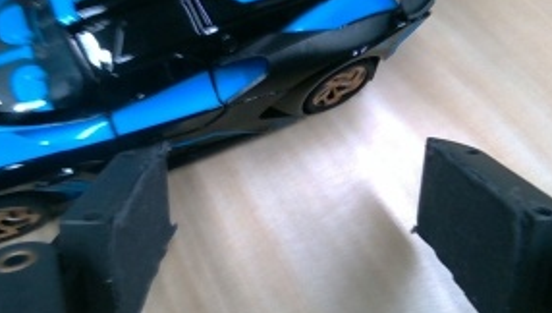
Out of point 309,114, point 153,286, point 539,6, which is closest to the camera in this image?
point 153,286

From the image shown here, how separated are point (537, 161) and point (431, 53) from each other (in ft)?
0.151

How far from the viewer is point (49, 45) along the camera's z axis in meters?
0.080

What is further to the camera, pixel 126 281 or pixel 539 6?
pixel 539 6

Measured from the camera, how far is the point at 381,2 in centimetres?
9.6

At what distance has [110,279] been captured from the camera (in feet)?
0.200

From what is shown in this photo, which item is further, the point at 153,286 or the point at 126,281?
the point at 153,286

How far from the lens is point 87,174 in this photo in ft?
0.269

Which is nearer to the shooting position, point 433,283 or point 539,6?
point 433,283

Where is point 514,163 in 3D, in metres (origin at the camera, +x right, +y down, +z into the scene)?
(0.070, 0.002, 0.127)

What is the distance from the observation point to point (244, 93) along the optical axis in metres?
0.099

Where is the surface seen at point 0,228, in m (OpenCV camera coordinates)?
(-0.057, 0.015, 0.084)

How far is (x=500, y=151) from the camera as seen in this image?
128 mm

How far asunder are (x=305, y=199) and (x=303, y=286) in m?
0.022

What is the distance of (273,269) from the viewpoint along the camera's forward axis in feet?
0.346

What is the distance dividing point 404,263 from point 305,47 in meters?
0.061

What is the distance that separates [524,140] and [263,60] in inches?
3.42

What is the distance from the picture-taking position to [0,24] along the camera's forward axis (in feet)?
0.263

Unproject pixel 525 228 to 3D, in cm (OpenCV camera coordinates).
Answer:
(3.8, 1.1, 6.5)

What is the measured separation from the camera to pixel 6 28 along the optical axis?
0.080 meters

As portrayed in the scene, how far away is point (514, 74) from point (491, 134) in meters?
0.027

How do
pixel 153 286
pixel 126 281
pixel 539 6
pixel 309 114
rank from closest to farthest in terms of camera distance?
pixel 126 281
pixel 153 286
pixel 309 114
pixel 539 6
